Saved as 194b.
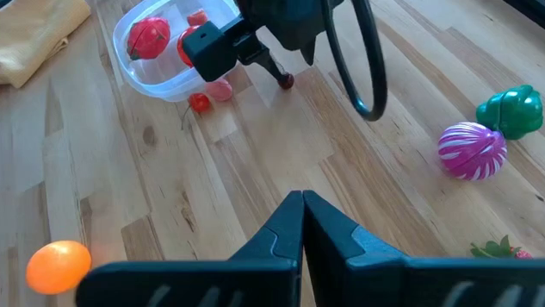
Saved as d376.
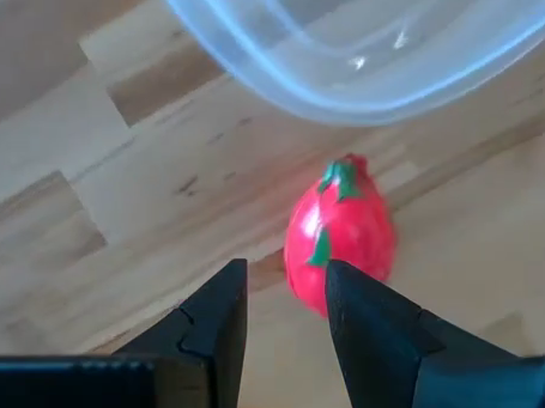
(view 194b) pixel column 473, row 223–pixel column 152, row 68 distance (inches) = 17.8
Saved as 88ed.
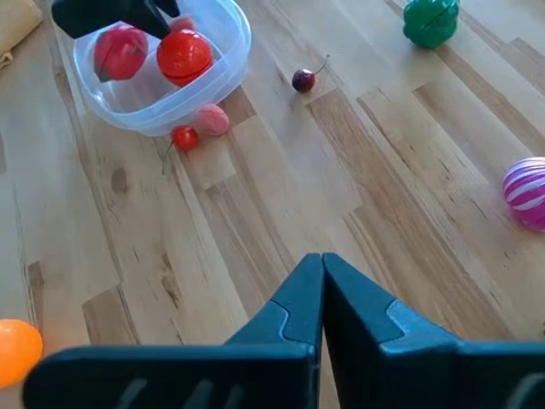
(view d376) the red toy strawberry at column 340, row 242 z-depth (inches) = 6.0
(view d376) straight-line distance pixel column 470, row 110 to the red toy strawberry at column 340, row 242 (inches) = 4.1
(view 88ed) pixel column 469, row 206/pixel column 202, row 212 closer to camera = pixel column 469, row 206
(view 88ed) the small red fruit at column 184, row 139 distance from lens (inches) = 14.5
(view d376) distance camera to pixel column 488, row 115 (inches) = 7.7
